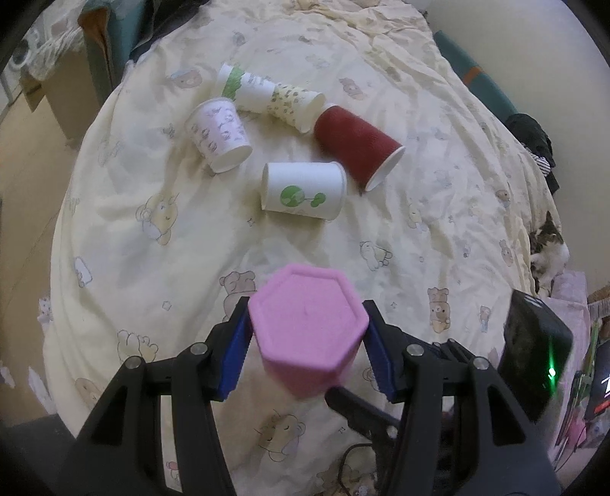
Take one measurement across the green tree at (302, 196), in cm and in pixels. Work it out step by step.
Actual size ≈ 4.7 cm
Edge pixels: (280, 196), (325, 196)
Size in the image = 325 - 280 = 45 px
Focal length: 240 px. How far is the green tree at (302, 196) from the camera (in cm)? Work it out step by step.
Distance from the camera = focal length · actual size / size in the image = 240 · 4.7 / 45 = 25.1 cm
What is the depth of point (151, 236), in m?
0.21
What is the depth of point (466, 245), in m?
0.38
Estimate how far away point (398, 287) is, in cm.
30.4
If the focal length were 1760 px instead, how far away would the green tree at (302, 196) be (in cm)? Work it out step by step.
Distance from the camera = focal length · actual size / size in the image = 1760 · 4.7 / 45 = 183.8 cm
